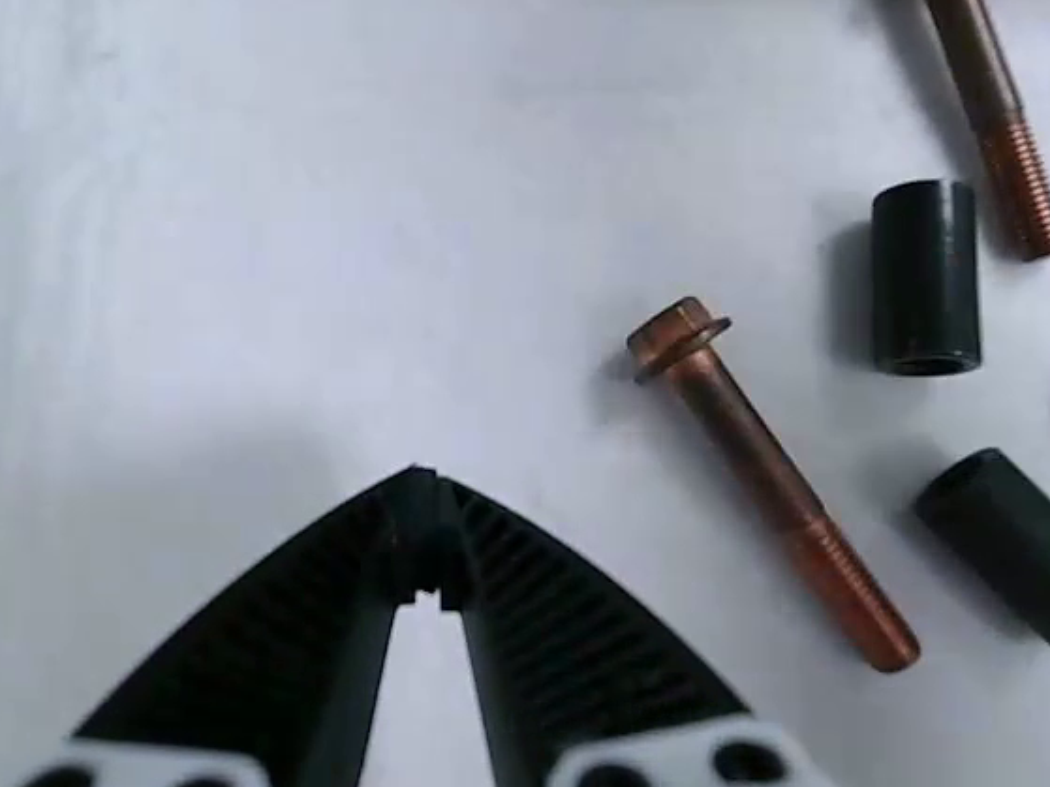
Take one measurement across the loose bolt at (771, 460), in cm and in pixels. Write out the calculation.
True span ≈ 7.2 cm
Endpoints: (654, 316), (918, 642)
Span in the image = √((918 − 654)² + (642 − 316)²) = 419 px
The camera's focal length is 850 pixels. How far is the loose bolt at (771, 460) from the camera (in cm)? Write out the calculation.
Depth = focal length × true span ÷ span in the image = 850 × 7.2 ÷ 419 = 14.6 cm
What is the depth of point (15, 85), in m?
0.187
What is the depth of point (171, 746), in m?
0.079
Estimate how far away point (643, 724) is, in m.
0.082
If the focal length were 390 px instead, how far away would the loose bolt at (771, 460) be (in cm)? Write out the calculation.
Depth = focal length × true span ÷ span in the image = 390 × 7.2 ÷ 419 = 6.7 cm
